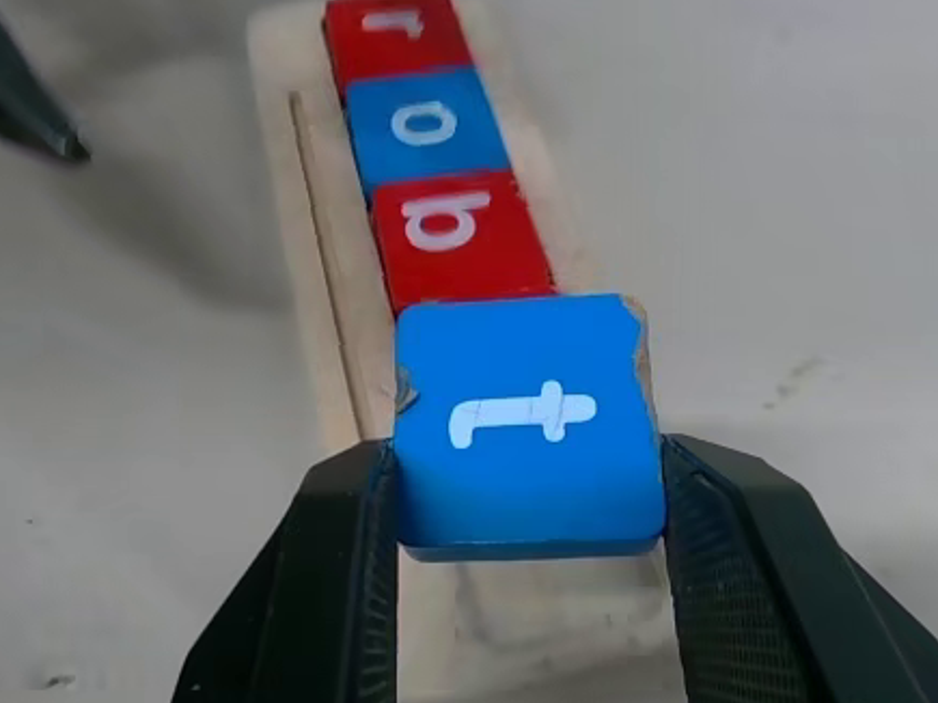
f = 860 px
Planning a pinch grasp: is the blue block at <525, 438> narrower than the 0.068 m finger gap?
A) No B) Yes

B

